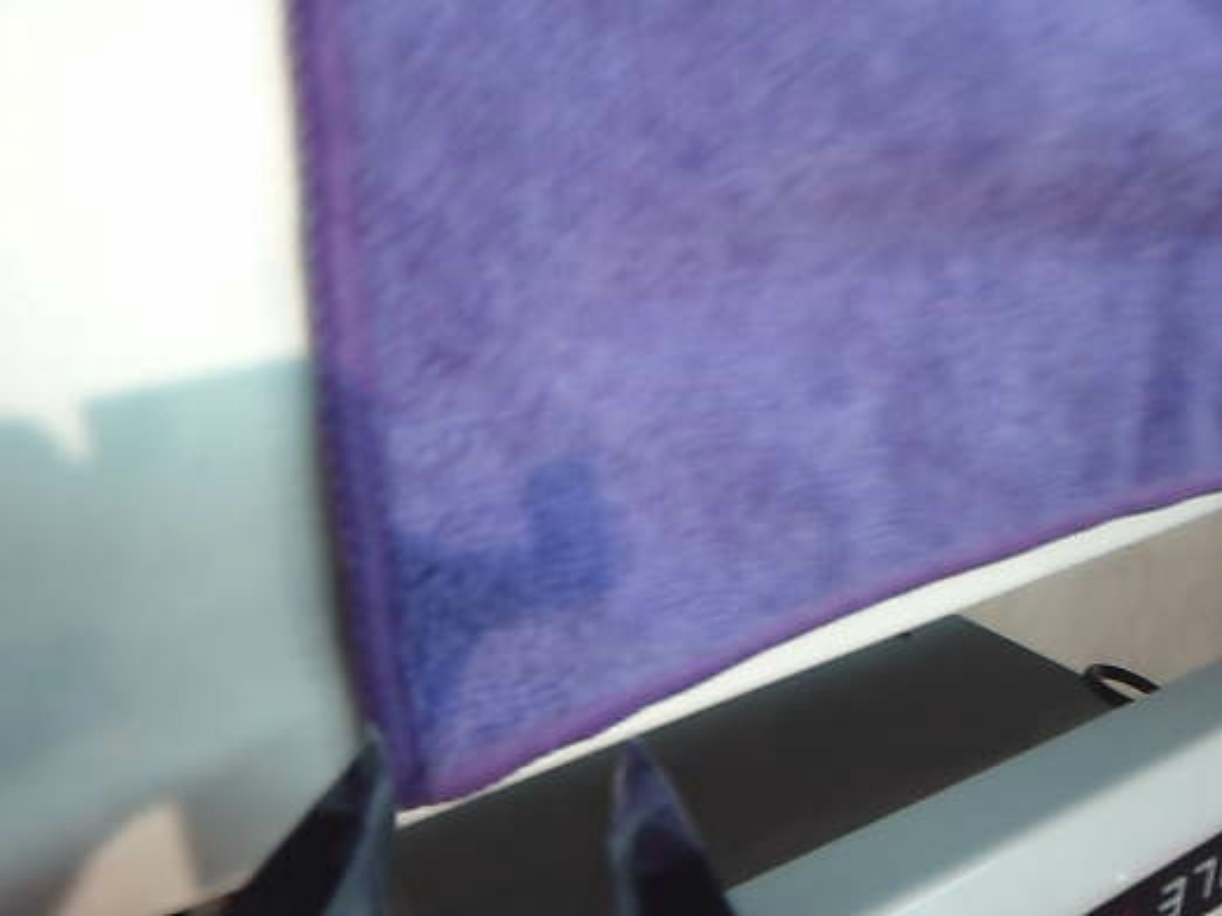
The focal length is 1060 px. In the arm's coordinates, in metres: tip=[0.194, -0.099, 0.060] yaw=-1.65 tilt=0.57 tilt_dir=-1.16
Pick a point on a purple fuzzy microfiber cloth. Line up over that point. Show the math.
Purple fuzzy microfiber cloth: at (825, 181)
Going straight down, the gripper lands at: (371, 598)
Error right in the image ≈ 0.065 m
Error up in the image ≈ 0.048 m
Image right, in the arm's axes = (cos(yaw), sin(yaw)) = (cos(-1.65), sin(-1.65)) = (-0.079, -0.997)
Image up, in the arm's axes = (-sin(yaw), cos(yaw)) = (0.997, -0.079)
Move = error right · image right + error up · image up = 0.065 · (-0.079, -0.997) + 0.048 · (0.997, -0.079) = (0.043, -0.069) m
Target = tip + move = (0.194, -0.099) + (0.043, -0.069) = (0.237, -0.168) m
Distance to move = √(0.043² + (-0.069)²) = 0.081 m
Already lined up (within 0.02 m)? 0.081 ≥ 0.02, so no
